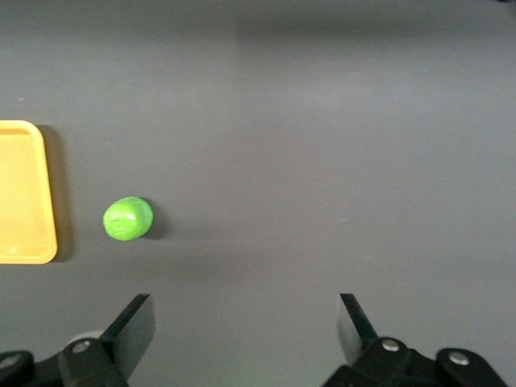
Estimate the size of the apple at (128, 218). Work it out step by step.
Actual size ≈ 8.5 cm
Opposite edges: (104, 227), (152, 210)
Size in the image = √((152 - 104)² + (227 - 210)²) = 51 px
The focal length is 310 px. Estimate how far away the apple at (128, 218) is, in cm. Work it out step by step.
Distance = focal length × actual size / size in the image = 310 × 8.5 / 51 = 51.7 cm
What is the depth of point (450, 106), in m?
0.530
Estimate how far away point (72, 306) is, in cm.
63.3
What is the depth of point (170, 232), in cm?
59.4
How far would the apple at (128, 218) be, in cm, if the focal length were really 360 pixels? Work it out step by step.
Distance = focal length × actual size / size in the image = 360 × 8.5 / 51 = 60.0 cm
